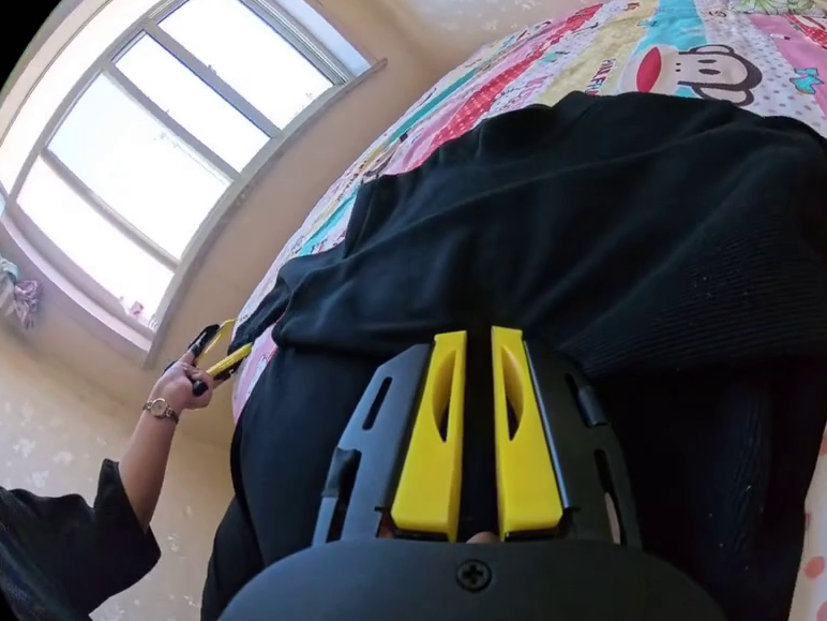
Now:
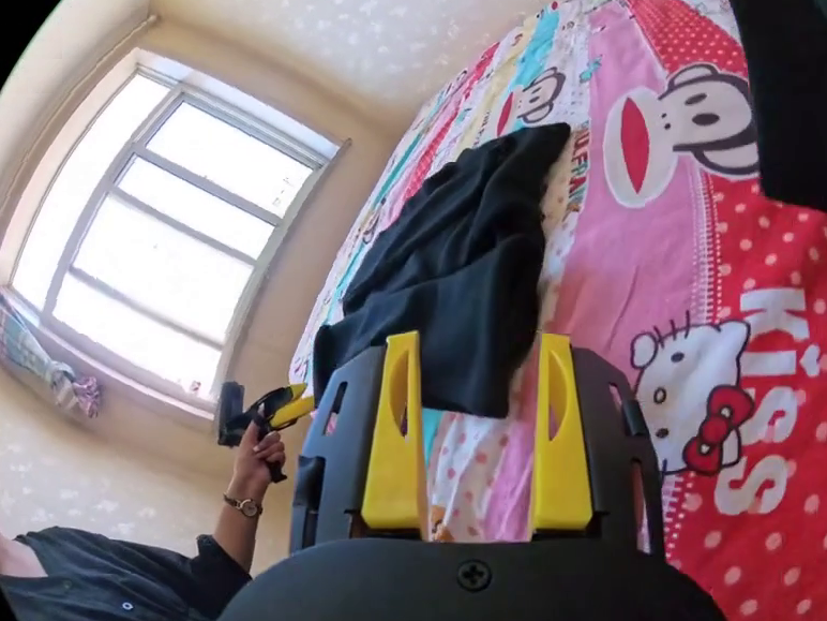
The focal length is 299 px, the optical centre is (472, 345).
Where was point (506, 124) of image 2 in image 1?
[656, 83]
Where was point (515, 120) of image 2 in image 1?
[676, 85]
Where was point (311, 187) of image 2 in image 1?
[323, 103]
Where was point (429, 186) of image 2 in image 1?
[496, 128]
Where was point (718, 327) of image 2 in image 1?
out of view
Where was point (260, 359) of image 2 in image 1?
[212, 291]
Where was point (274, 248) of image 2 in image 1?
[261, 164]
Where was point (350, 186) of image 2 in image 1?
[370, 113]
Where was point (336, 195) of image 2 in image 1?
[350, 120]
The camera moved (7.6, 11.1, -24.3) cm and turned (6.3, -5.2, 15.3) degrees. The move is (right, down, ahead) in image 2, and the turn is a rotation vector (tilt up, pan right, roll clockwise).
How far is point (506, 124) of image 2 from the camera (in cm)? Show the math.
Same point in image 1: (656, 83)
Lens distortion: too large to triangulate
Depth ≈ 47.2 cm
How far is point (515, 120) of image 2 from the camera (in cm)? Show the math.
Same point in image 1: (676, 85)
Lens distortion: too large to triangulate
Depth ≈ 45.2 cm
